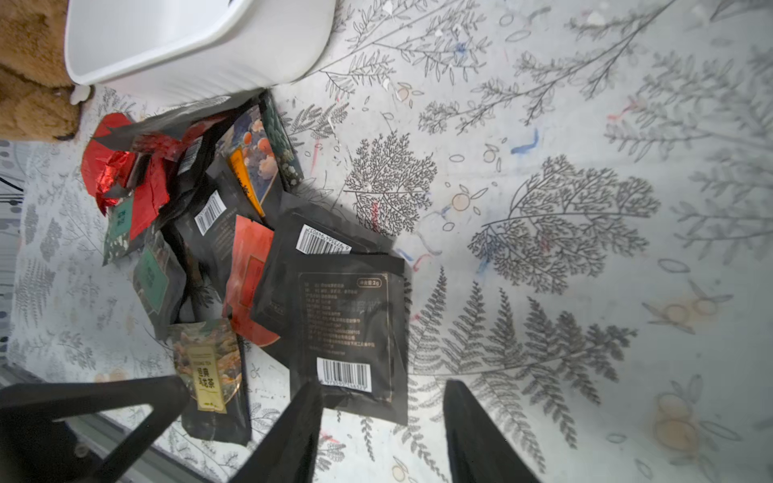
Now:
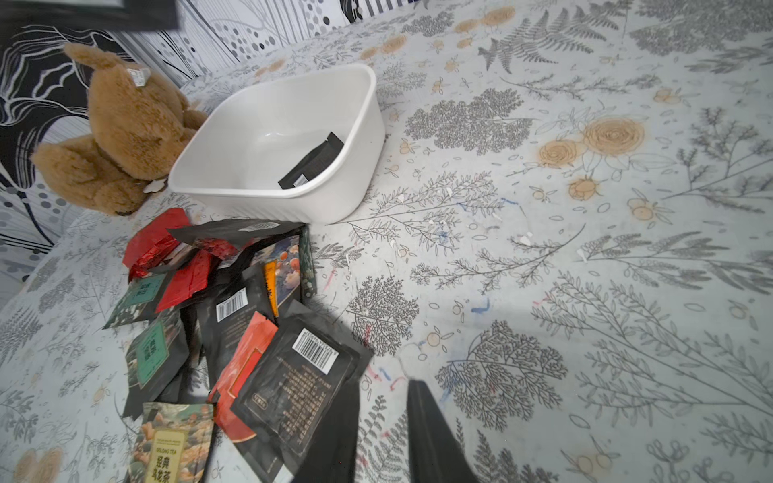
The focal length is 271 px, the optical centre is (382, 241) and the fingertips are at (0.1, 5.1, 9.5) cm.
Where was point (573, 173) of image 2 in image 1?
out of view
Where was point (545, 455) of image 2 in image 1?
[620, 311]
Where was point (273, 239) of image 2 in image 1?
[230, 120]
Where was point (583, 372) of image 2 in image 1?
[685, 202]
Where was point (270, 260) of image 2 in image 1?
[234, 148]
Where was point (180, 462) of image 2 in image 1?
[218, 370]
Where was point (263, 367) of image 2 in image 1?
[270, 274]
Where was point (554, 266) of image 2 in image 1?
[646, 49]
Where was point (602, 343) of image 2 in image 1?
[722, 153]
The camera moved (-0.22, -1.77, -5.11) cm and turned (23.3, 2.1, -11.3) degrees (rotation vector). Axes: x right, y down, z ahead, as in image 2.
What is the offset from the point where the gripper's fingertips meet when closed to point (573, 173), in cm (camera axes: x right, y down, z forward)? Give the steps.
Same point in image 1: out of view, so can't triangulate
Depth by eye ~ 21.5 cm
Right of the camera ~ 15.1 cm
Down from the camera ~ -5.0 cm
From the fingertips = (right, down, depth) - fingertips = (15.1, -5.0, 21.5) - (0.1, 5.1, 9.5) = (15.0, -10.1, 12.0) cm
Between the fingers? no
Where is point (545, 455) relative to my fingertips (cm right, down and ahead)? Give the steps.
Same point in image 1: (620, 311)
Lens distortion: small
With the camera's turn undone = (620, 311) rotated by (-23.3, -2.1, 11.3) degrees = (628, 506)
Parallax in x = 628 - 545 = 83 px
Pixels from centre = 628 - 382 = 246 px
Depth = (focal length * move right - pixels from centre * move ahead) / parallax = (271 * (-0.22) - 246 * (-5.11)) / 83 = (-59.62 - (-1257.06)) / 83 = 1197.44 / 83 = 14.4 cm
Right of the camera ~ 8.6 cm
Down from the camera ~ 10.6 cm
From the fingertips = (right, down, depth) - fingertips = (8.6, 10.6, 14.4) - (0.1, 5.1, 9.5) = (8.5, 5.5, 4.9) cm
Between the fingers? no
